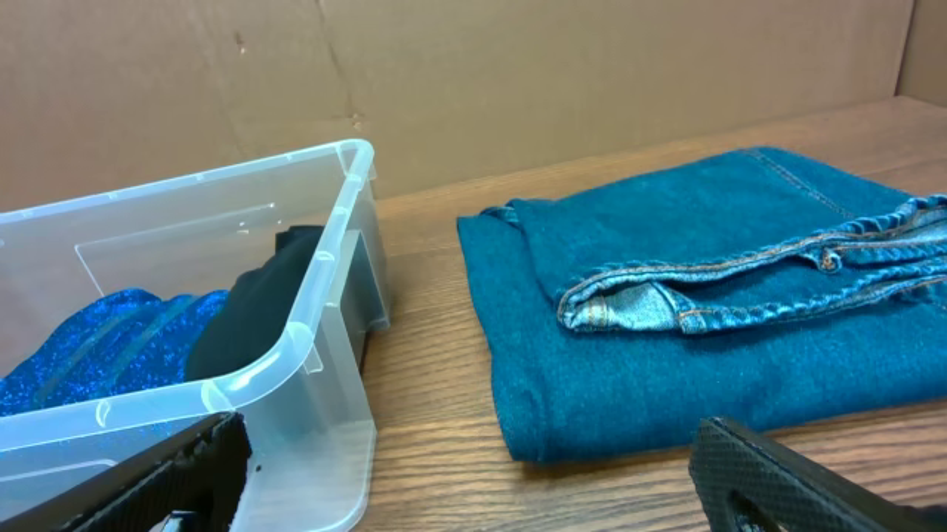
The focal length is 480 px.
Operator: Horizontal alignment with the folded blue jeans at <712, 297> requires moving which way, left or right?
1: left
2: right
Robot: 2
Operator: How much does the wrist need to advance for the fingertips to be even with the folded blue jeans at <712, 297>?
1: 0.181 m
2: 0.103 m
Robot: 1
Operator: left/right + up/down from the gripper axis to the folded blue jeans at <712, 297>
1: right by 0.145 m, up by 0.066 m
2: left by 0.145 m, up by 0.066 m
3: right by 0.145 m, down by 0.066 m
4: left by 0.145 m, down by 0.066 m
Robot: 3
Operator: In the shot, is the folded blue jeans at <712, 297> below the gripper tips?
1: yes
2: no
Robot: 2
